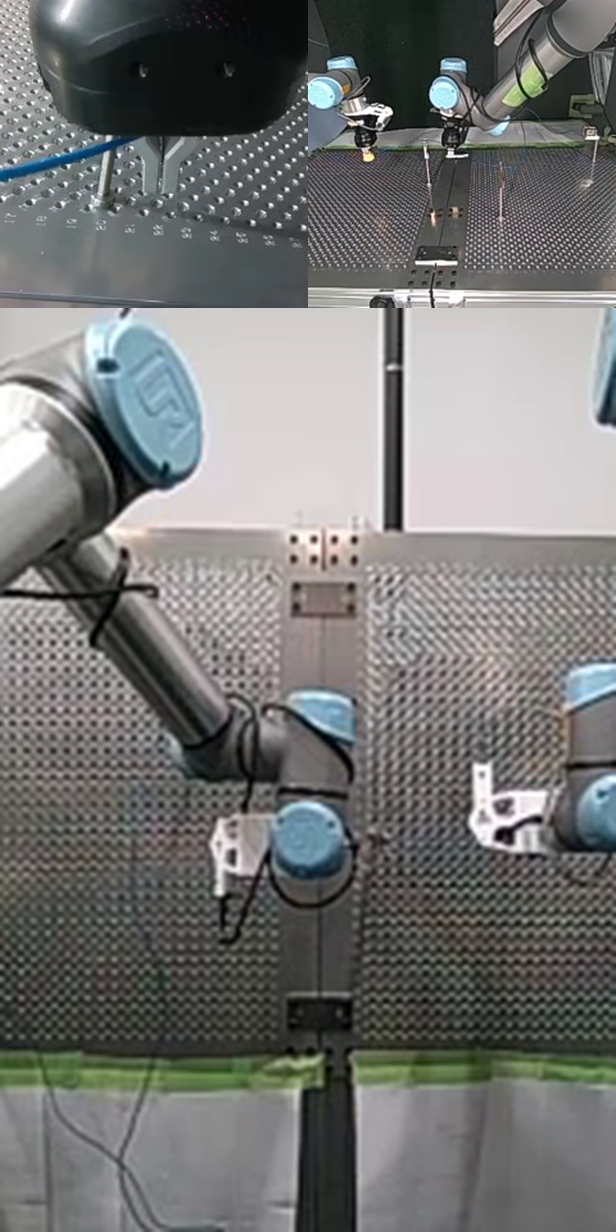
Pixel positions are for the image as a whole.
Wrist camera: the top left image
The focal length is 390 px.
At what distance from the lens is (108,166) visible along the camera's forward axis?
256 mm

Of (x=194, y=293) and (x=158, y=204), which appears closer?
(x=194, y=293)

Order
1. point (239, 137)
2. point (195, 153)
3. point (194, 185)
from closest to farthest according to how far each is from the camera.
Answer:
1. point (194, 185)
2. point (195, 153)
3. point (239, 137)

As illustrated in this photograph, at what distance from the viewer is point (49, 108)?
35.0 centimetres

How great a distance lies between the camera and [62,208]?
0.265m

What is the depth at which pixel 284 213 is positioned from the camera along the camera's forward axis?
1.005 ft

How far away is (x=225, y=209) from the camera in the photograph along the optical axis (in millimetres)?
296

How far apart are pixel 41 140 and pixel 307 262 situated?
8.62 inches

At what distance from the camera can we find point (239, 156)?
352 mm

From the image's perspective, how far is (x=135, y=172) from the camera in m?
0.308

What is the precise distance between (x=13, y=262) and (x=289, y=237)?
191mm

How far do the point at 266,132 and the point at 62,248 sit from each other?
0.774 feet

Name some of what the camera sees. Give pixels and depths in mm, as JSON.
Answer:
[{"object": "thin post", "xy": [105, 173], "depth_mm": 259}]

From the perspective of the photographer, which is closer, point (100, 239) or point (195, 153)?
point (100, 239)

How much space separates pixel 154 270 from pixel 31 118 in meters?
0.175

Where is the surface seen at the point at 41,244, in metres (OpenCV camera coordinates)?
(-0.071, 0.057, 0.240)

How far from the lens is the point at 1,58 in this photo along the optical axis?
0.402 metres

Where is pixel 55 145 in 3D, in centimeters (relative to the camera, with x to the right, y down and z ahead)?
(-8.0, -0.7, 31.3)
